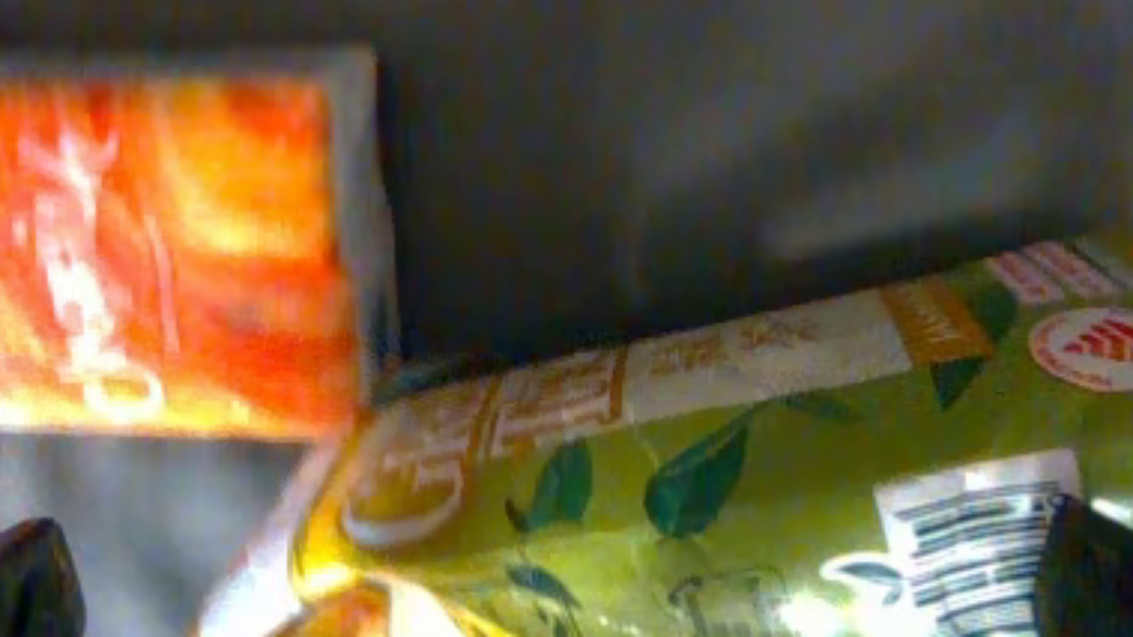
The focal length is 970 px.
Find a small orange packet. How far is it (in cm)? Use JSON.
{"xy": [106, 234], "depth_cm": 12.9}
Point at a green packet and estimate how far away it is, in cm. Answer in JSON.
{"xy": [698, 524], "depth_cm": 10.5}
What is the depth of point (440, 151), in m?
0.15
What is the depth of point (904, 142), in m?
0.14
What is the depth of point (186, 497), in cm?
16.6
